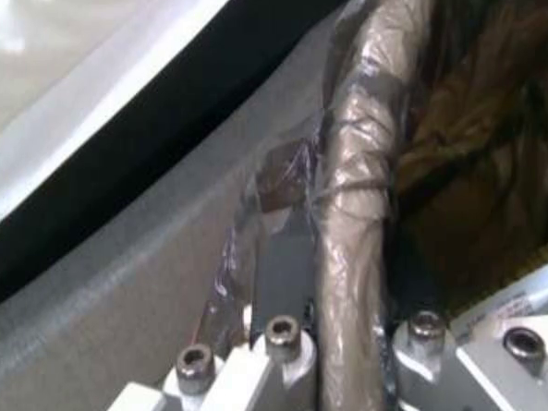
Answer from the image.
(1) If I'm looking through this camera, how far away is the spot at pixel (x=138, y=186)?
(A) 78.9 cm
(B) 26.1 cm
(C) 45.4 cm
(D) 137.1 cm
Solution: (C)
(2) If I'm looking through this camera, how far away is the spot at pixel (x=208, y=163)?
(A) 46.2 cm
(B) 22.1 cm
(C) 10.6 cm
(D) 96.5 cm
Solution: (A)
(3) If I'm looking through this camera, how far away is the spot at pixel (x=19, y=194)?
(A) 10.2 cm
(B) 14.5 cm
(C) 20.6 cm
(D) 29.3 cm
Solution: (D)
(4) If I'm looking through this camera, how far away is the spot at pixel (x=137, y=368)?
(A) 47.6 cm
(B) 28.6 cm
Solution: (A)
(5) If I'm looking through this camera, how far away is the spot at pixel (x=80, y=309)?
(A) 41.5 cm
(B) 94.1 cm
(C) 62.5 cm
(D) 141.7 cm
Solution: (A)
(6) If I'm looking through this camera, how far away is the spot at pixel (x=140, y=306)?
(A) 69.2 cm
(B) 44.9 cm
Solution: (B)
